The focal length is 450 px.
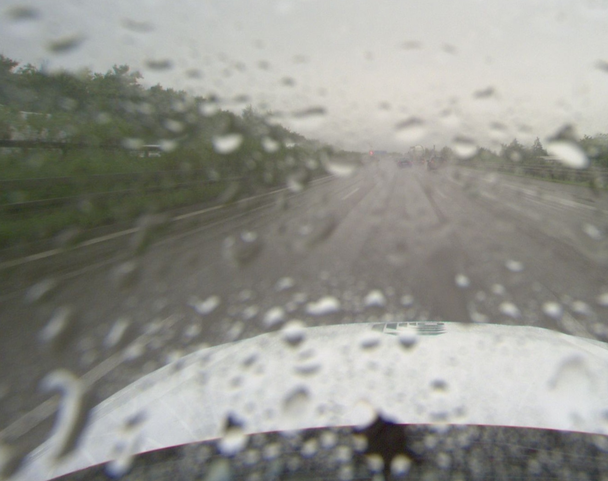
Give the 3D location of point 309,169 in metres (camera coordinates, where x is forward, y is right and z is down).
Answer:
(31.41, 0.57, -5.02)

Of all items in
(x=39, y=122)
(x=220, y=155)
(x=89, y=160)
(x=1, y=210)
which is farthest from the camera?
(x=220, y=155)

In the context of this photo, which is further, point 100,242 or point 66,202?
point 66,202

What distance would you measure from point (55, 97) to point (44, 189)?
3762 centimetres

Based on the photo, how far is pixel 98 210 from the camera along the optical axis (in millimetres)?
11426

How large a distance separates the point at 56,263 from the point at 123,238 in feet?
3.94

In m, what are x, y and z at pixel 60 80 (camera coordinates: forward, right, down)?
(42.21, -20.57, -14.20)

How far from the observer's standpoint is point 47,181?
11401 mm

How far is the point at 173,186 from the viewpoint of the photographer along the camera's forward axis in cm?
1528

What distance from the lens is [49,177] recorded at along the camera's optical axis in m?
11.5

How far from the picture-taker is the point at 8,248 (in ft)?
29.8

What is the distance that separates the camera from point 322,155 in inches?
1623

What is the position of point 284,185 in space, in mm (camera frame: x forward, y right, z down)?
(25438, -889, -3160)

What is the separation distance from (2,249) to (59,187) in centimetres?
227

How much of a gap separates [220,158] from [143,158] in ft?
10.6

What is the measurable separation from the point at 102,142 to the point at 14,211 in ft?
20.3

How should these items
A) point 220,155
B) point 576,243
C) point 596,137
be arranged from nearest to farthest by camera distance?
point 576,243
point 220,155
point 596,137

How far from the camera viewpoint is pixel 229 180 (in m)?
18.4

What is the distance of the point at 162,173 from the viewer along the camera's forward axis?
1494 centimetres

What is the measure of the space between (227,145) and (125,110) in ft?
118

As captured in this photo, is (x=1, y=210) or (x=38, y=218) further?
(x=38, y=218)

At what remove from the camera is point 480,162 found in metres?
48.7
